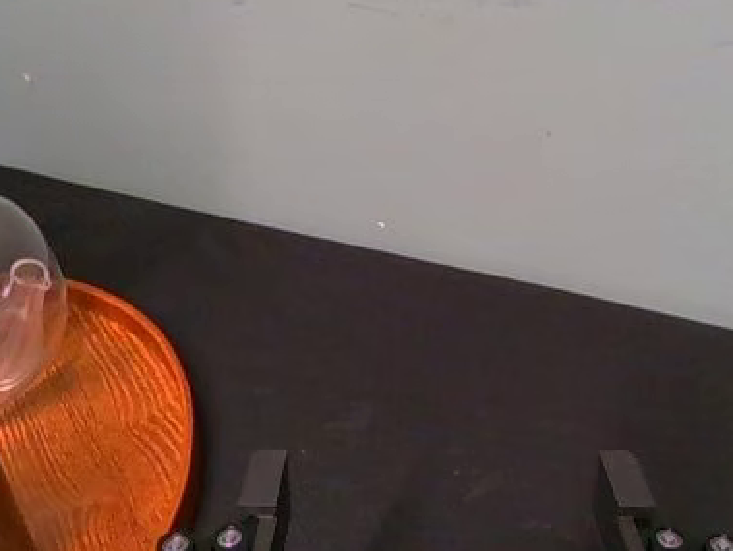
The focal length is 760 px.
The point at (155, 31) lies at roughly 47.3 centimetres from the camera.
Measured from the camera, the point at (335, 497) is 31.0 centimetres away.
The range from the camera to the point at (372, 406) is 35.5 centimetres.
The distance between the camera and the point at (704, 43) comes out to 31.9 centimetres.
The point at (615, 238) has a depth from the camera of 38.6 centimetres.
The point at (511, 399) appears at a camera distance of 35.0 centimetres.
